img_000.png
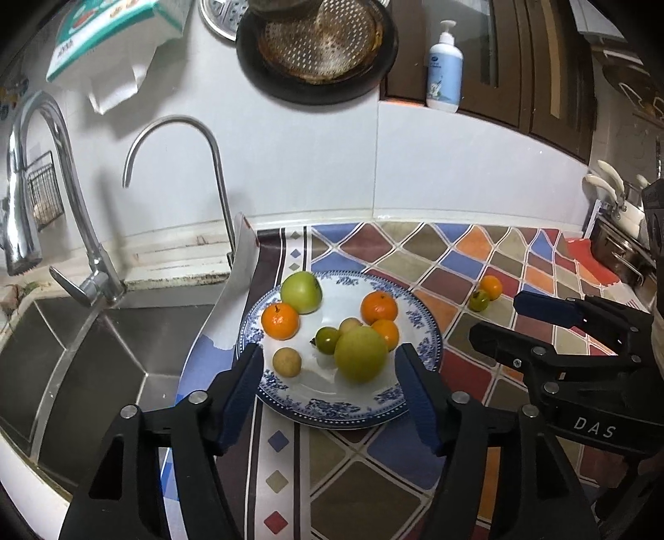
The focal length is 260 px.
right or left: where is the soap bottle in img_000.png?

right

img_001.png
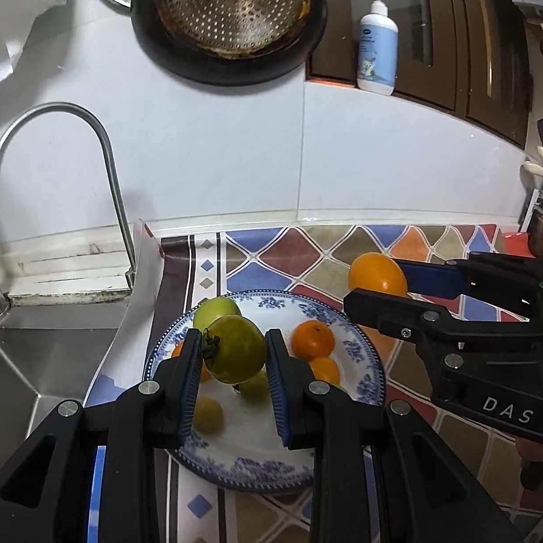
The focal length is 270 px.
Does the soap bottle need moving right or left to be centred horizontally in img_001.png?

left

